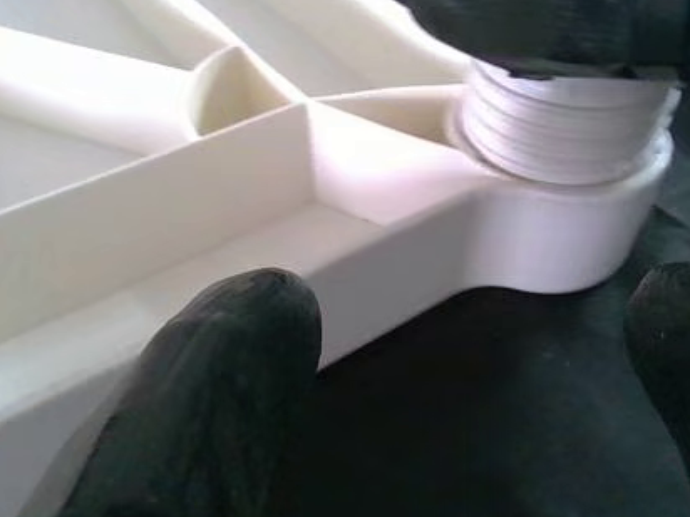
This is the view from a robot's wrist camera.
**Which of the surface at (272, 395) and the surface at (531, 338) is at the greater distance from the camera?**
The surface at (531, 338) is the farther one.

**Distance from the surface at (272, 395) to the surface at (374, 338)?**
It's about 8.5 cm.

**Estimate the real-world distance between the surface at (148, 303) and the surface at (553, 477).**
The distance is about 8.8 cm.

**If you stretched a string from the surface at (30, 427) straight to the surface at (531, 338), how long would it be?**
Somewhere around 10.7 cm.

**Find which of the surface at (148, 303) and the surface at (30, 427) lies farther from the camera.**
Farther: the surface at (148, 303)

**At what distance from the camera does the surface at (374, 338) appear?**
The surface at (374, 338) sits about 16.0 cm away.

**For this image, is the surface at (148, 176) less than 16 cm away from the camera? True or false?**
true

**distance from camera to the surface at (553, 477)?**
Roughly 13.6 cm.

